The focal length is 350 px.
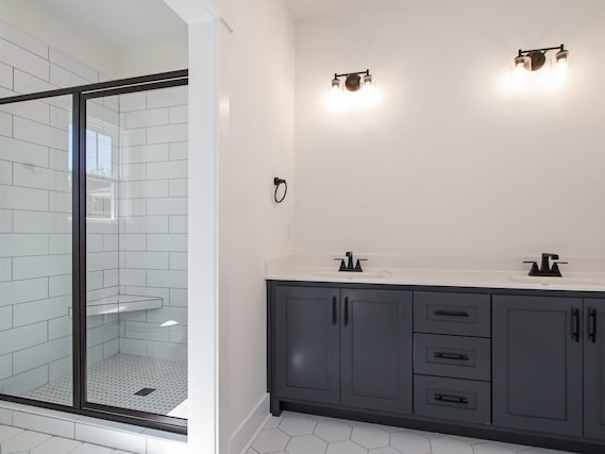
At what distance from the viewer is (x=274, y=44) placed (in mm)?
2264

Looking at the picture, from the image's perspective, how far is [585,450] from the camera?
1727 millimetres

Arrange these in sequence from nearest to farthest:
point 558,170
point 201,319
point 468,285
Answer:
point 201,319 < point 468,285 < point 558,170

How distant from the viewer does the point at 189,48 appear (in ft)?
5.16

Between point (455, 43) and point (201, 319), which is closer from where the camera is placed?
point (201, 319)

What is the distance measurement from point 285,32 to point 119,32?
1304 millimetres

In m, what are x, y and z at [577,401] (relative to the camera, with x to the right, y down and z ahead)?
(1.33, 0.84, 1.68)

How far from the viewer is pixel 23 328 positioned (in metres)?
2.22

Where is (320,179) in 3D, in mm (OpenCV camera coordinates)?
(136, -359, 2597)

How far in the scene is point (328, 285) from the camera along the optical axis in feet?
6.60

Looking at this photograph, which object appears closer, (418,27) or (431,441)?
(431,441)

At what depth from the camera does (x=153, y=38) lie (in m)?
2.76

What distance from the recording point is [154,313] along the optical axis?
266 cm

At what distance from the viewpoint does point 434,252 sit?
94.0 inches

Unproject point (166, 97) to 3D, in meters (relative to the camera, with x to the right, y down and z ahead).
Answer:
(-0.99, -0.94, 2.49)

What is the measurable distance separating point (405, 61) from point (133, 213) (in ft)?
7.67

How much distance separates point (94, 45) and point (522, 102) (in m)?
3.17

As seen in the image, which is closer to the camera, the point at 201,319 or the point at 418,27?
the point at 201,319

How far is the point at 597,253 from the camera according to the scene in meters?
2.14

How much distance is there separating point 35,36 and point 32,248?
1.43 metres

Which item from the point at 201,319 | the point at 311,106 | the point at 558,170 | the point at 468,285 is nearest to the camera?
the point at 201,319

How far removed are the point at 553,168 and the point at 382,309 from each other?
4.72ft

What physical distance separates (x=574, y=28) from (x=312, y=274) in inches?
89.0
